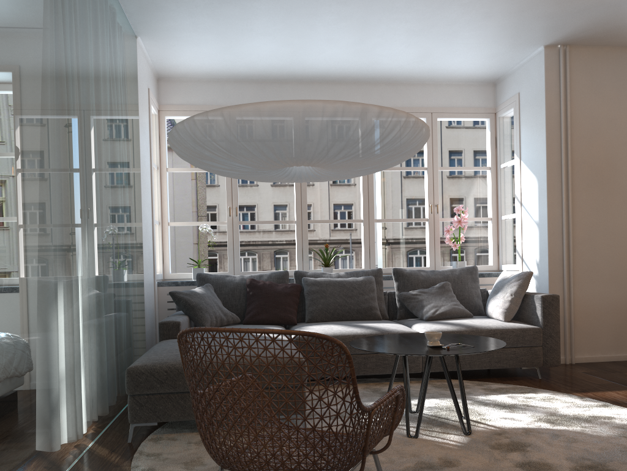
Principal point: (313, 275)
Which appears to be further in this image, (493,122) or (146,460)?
(493,122)

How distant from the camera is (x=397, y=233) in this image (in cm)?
5527

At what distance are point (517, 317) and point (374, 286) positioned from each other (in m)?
1.23

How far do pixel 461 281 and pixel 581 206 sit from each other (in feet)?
4.03

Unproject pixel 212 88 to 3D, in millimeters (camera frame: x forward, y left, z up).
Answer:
(5350, 995, 1857)

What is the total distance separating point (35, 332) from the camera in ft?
7.08

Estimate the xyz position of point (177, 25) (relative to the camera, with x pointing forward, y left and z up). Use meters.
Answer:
(4.16, 1.04, 1.93)

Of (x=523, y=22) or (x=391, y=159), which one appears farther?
(x=523, y=22)

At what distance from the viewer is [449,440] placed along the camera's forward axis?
274cm

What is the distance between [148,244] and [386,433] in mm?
3188

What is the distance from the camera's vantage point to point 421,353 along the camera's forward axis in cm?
263

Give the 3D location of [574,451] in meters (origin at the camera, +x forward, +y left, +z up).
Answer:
(2.54, -1.23, -0.82)

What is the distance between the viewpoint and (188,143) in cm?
274

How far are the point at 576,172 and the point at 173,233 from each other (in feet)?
196

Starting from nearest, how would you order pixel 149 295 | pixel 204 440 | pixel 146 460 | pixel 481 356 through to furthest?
1. pixel 204 440
2. pixel 146 460
3. pixel 481 356
4. pixel 149 295

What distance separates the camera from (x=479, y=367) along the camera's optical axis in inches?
162

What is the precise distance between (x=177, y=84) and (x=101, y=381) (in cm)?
333

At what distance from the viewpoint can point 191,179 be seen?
61158 mm

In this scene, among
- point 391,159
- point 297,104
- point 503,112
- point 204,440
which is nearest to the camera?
point 204,440

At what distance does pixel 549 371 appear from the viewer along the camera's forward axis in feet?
14.6

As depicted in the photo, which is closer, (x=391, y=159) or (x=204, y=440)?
(x=204, y=440)

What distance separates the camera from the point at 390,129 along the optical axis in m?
2.61

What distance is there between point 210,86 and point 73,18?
2672 mm
